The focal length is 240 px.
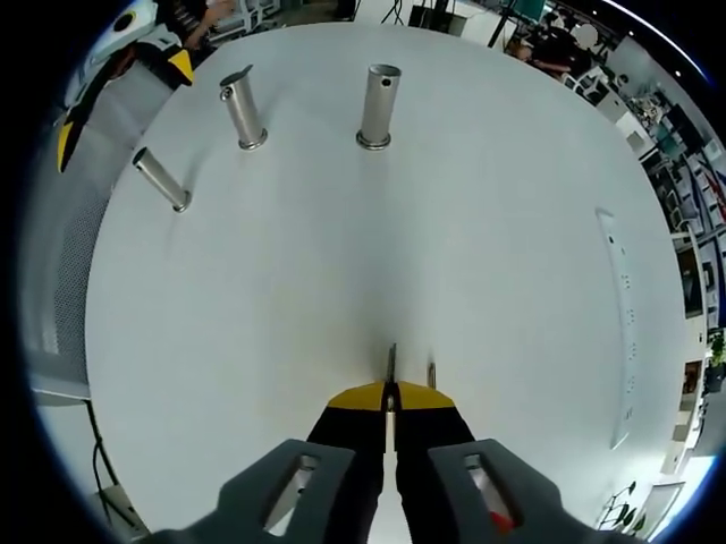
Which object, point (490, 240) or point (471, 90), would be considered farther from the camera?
point (471, 90)

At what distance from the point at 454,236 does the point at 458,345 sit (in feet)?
0.227

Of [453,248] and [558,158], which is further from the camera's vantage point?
[558,158]

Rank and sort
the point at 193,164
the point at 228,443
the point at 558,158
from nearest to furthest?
the point at 228,443
the point at 193,164
the point at 558,158

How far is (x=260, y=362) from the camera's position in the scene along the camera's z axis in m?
0.117

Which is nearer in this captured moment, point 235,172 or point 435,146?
point 235,172

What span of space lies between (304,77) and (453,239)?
234 millimetres

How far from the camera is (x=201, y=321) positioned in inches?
4.60

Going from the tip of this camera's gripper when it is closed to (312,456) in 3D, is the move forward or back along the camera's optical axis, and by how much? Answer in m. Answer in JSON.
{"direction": "back", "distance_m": 0.072}

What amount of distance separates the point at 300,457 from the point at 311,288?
0.092 m

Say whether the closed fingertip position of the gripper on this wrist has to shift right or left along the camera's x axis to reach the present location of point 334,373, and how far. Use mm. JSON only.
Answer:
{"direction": "left", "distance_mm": 28}

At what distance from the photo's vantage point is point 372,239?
0.143m

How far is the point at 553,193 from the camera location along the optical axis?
18.0 centimetres

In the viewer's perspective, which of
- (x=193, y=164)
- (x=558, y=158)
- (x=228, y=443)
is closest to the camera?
(x=228, y=443)

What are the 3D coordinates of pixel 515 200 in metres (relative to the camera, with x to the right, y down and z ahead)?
(0.113, -0.064, 0.168)

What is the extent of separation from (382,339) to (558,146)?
317 millimetres

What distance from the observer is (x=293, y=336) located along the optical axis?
12.3cm

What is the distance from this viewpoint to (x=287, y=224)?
139 millimetres

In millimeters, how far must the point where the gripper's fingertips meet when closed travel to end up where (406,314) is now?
43

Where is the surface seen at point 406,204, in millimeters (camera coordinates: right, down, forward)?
(18, -48, 152)

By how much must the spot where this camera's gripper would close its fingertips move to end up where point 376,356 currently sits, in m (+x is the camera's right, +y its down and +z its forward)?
(-0.005, -0.019, 0.000)

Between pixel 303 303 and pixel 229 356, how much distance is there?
5.6cm

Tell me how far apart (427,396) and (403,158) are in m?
0.156

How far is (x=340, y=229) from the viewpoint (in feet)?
0.466

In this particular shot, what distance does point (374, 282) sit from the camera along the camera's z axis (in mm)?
136

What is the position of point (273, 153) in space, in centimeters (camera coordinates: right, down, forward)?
(-7.9, -9.4, 15.2)

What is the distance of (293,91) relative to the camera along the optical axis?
0.176 m
